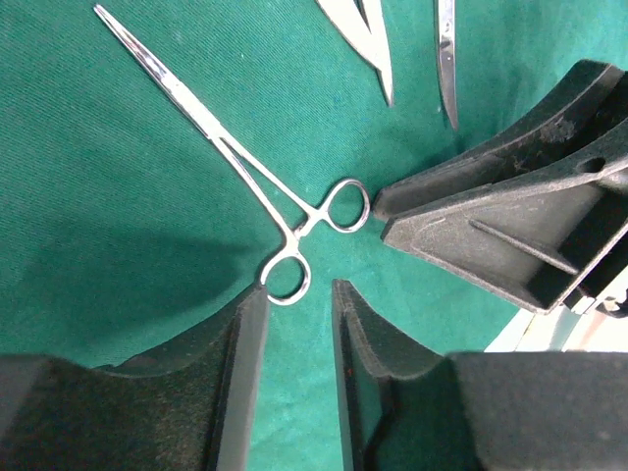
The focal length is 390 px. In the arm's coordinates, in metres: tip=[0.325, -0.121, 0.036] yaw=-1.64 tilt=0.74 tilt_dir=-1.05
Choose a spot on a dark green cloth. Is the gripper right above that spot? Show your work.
Dark green cloth: at (133, 233)
Going straight down, the gripper lands at: (274, 269)
Gap right in the image ≈ -0.049 m
Gap up in the image ≈ 0.032 m
Image right, in the arm's axes = (cos(yaw), sin(yaw)) = (cos(-1.64), sin(-1.64)) = (-0.069, -0.998)
Image up, in the arm's axes = (-sin(yaw), cos(yaw)) = (0.998, -0.069)
Move = gap right × image right + gap up × image up = -0.049 × (-0.069, -0.998) + 0.032 × (0.998, -0.069) = (0.035, 0.047) m
New position = tip + move = (0.325, -0.121) + (0.035, 0.047) = (0.360, -0.074) m
Length of the move = √(0.035² + 0.047²) = 0.059 m
Lined up (within 0.02 m)? 0.059 ≥ 0.02, so no
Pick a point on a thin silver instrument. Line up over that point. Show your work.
Thin silver instrument: at (178, 92)
Going straight down, the gripper lands at: (274, 269)
Gap right in the image ≈ -0.028 m
Gap up in the image ≈ 0.072 m
Image right, in the arm's axes = (cos(yaw), sin(yaw)) = (cos(-1.64), sin(-1.64)) = (-0.069, -0.998)
Image up, in the arm's axes = (-sin(yaw), cos(yaw)) = (0.998, -0.069)
Move = gap right × image right + gap up × image up = -0.028 × (-0.069, -0.998) + 0.072 × (0.998, -0.069) = (0.074, 0.023) m
New position = tip + move = (0.325, -0.121) + (0.074, 0.023) = (0.399, -0.098) m
Length of the move = √(0.074² + 0.023²) = 0.077 m
Lined up before moving (within 0.02 m)? 0.077 ≥ 0.02, so no
